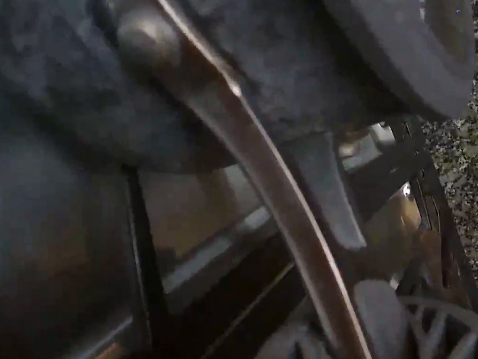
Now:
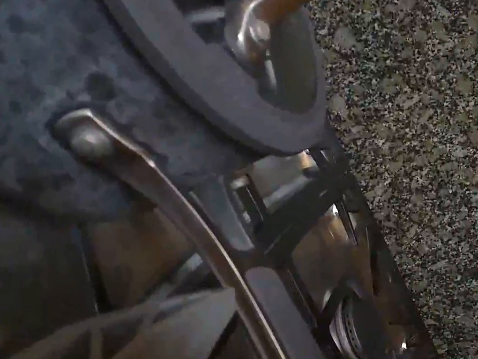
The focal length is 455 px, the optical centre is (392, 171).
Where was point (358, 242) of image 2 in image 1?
[429, 227]
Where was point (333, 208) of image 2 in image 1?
[405, 187]
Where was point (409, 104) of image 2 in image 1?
out of view
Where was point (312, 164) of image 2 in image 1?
[388, 137]
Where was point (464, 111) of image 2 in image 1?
out of view
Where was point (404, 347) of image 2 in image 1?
hidden
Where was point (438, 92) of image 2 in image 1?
out of view
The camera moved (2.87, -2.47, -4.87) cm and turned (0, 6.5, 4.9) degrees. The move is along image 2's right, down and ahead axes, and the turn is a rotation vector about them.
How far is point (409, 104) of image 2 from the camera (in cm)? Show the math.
In image 1: out of view, so can't triangulate
Estimated depth ≈ 59.3 cm
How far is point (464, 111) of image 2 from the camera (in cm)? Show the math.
In image 1: out of view, so can't triangulate
Estimated depth ≈ 58.6 cm
